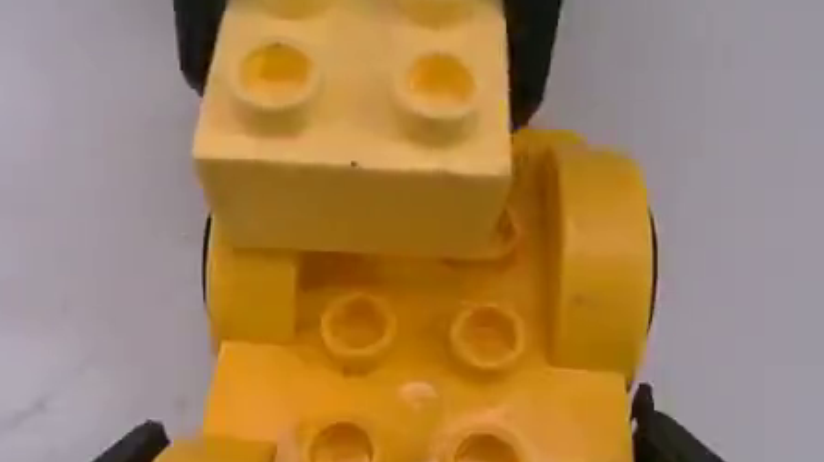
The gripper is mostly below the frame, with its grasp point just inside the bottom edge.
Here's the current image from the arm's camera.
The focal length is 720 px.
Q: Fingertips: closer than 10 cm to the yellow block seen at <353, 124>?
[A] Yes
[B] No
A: [A]
